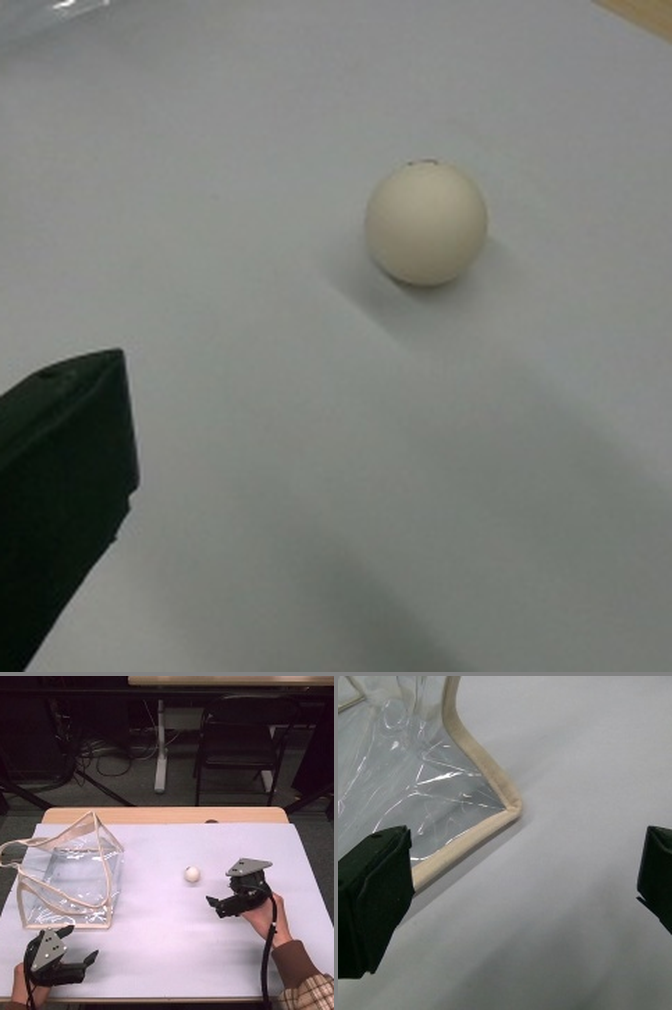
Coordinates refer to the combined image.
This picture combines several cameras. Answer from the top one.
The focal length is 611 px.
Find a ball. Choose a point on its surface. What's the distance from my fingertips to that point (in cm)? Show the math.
Where the fingertips would meet: pixel (425, 370), depth ≈ 11.2 cm
Ball: pixel (424, 222), depth ≈ 18.6 cm
Forward = object depth − fingertip depth = 18.6 − 11.2 = 7.4 cm
Right of the fingertips ≈ 0.6 cm
Down from the fingertips ≈ -4.1 cm
Distance = √(forward² + right² + down²) = √(7.4² + 0.6² + (-4.1)²) = 8.5 cm
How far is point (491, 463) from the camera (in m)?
0.180
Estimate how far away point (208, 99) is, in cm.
25.3
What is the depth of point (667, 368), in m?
0.203
